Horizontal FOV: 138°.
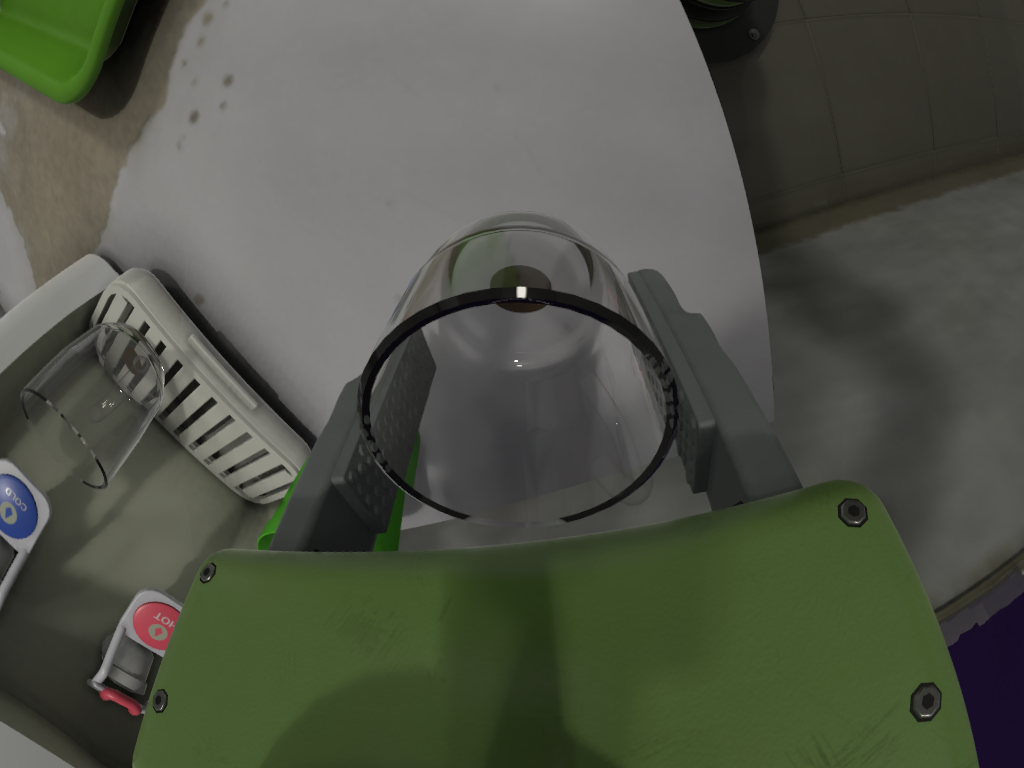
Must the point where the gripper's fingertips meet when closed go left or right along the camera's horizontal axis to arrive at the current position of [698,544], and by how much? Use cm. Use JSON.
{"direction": "right", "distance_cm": 1.7}

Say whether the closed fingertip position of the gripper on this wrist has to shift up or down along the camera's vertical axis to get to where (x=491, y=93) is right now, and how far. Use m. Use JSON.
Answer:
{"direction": "up", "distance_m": 0.098}

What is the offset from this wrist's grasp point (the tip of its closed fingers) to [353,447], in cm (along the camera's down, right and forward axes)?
(3.8, -4.0, -5.2)

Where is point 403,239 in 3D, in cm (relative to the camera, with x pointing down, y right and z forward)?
(-7.0, -5.2, 19.2)

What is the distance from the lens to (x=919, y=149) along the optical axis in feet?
2.124

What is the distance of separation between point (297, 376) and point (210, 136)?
0.155 m

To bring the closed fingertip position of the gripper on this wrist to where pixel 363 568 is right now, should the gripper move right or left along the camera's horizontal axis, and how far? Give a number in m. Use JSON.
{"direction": "left", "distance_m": 0.024}

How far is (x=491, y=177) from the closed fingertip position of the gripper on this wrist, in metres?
0.075

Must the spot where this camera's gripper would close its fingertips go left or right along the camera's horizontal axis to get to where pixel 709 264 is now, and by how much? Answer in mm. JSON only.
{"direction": "right", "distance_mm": 96}

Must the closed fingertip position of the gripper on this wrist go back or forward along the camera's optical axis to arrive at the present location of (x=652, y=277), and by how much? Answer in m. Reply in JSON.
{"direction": "back", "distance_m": 0.026}

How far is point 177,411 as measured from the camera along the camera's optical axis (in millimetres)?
216

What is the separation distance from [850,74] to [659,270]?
108.1cm

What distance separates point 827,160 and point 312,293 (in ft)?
3.755

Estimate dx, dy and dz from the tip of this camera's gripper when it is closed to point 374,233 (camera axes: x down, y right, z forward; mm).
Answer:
(-49, -71, 46)

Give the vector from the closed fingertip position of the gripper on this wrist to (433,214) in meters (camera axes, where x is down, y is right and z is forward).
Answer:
(-0.055, -0.040, 0.040)

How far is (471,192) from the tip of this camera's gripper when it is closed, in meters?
0.074

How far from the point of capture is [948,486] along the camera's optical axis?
29.3 cm

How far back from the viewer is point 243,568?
0.175 feet

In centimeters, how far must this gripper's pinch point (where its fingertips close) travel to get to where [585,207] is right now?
7.3

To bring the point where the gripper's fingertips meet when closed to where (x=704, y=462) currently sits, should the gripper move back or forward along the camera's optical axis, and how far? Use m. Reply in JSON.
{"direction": "back", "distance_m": 0.066}
